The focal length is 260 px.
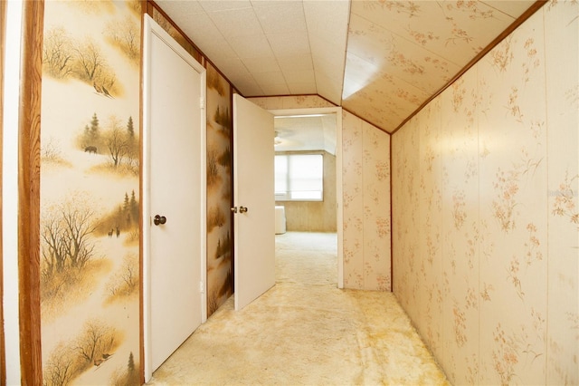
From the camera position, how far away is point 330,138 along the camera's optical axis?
529 cm

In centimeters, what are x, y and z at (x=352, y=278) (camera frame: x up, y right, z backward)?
(-91, 67, -275)

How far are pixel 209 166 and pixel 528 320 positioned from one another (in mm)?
2067

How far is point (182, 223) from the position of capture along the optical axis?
175 cm

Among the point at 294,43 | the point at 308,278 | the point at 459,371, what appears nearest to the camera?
the point at 459,371

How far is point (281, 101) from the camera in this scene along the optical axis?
2914mm

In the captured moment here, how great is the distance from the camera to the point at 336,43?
5.37 ft

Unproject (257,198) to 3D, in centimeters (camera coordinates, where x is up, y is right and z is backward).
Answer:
(-6, -32, -255)

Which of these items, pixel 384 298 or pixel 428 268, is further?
pixel 384 298

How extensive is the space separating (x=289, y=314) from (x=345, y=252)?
0.93 metres

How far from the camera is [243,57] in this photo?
2.11m

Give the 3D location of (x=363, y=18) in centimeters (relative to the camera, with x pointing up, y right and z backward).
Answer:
(86, 36, -128)

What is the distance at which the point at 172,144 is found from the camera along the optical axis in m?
1.64

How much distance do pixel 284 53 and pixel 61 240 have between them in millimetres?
1853

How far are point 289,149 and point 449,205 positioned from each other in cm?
579

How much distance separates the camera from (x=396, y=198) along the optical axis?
246 centimetres

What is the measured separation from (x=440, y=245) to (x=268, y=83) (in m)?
2.10

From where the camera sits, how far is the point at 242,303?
89.7 inches

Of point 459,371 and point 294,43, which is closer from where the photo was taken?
point 459,371

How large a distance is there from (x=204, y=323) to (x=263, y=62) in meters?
2.17

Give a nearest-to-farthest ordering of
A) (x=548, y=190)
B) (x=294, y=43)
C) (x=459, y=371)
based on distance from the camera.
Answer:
(x=548, y=190) → (x=459, y=371) → (x=294, y=43)

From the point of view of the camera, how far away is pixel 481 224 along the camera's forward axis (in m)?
1.05

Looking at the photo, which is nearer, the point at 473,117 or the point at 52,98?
the point at 52,98
